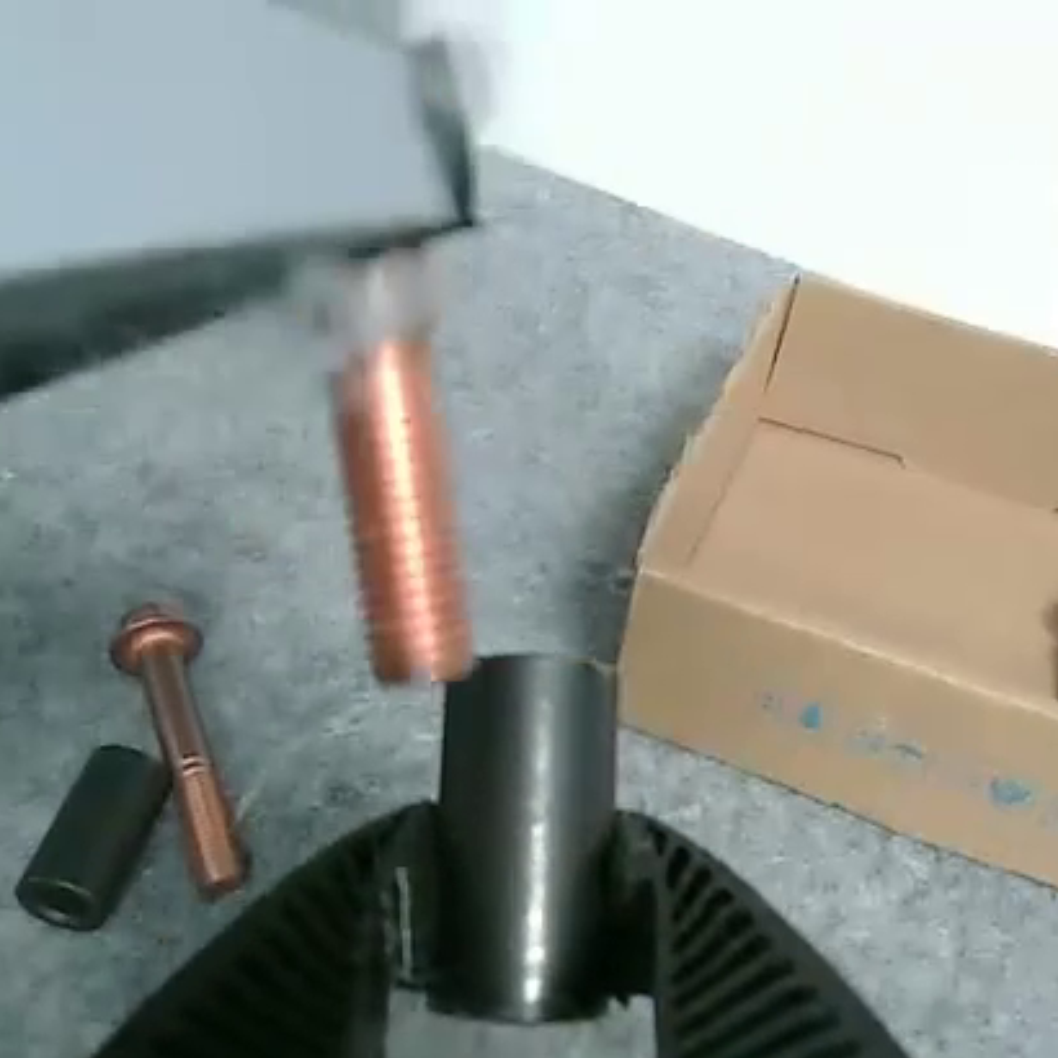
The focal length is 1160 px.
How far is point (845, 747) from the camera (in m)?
0.26
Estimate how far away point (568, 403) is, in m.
0.38
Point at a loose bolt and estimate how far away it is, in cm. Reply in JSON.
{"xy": [184, 752], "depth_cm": 25.1}
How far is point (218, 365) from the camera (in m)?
0.37
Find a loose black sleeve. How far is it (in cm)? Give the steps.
Pixel: (91, 832)
Opposite edges: (52, 926), (140, 750)
Apparent size = √((140 - 52)² + (926 - 750)²) = 197 px
Actual size ≈ 3.8 cm
Distance = focal length · actual size / apparent size = 1160 · 3.8 / 197 = 22.4 cm
